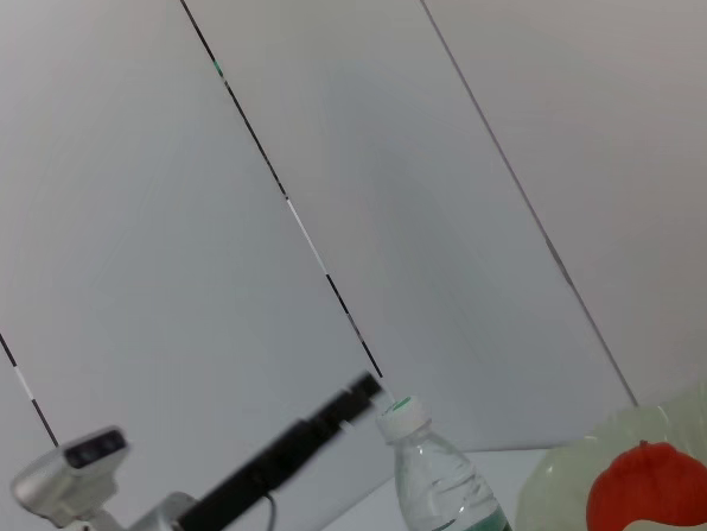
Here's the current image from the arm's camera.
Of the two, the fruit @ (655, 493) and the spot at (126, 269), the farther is the spot at (126, 269).
